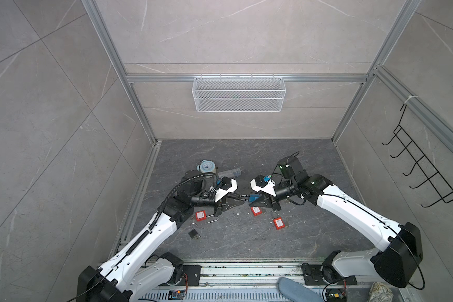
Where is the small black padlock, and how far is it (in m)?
(193, 234), 0.852 m
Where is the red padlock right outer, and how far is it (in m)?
(279, 223), 0.871 m
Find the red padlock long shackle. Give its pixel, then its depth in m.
(200, 216), 0.892 m
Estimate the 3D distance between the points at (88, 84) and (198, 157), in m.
0.603
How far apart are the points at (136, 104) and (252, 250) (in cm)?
94.1
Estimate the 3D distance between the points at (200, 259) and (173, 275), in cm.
17.3
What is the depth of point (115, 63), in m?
0.860
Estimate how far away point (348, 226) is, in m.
0.880
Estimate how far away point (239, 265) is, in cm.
78.0
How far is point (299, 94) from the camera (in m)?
1.025
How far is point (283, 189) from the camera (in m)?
0.634
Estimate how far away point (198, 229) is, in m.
0.868
